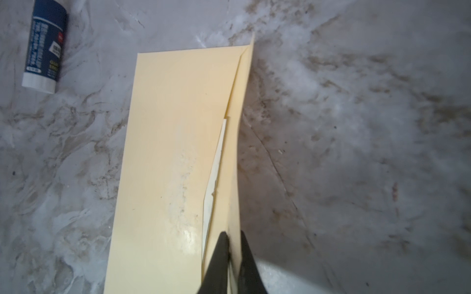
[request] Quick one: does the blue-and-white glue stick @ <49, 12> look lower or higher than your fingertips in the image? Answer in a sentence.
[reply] In the image, the blue-and-white glue stick @ <49, 12> appears higher than the fingertips.
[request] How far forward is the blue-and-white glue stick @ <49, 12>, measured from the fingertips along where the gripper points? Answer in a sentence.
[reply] Along the tool axis, the blue-and-white glue stick @ <49, 12> sits beyond the tool tip by 17.2 cm.
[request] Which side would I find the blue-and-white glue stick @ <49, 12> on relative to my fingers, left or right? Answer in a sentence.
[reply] In the photo, the blue-and-white glue stick @ <49, 12> is found to the left of the gripper.
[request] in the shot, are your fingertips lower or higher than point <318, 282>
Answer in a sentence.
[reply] In the shot, the fingertips appear higher than point <318, 282>.
